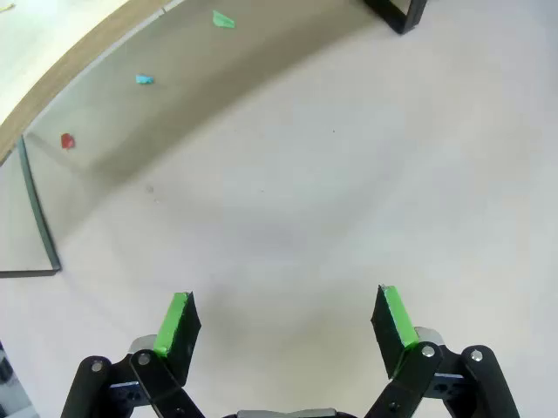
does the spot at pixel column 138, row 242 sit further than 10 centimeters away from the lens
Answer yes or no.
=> Yes.
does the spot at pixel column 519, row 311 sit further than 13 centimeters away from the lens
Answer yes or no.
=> Yes.
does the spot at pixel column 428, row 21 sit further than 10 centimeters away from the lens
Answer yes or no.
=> Yes.
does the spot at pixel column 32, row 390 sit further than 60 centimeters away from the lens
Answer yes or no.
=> No.
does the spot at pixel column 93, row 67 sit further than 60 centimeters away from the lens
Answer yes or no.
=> No.
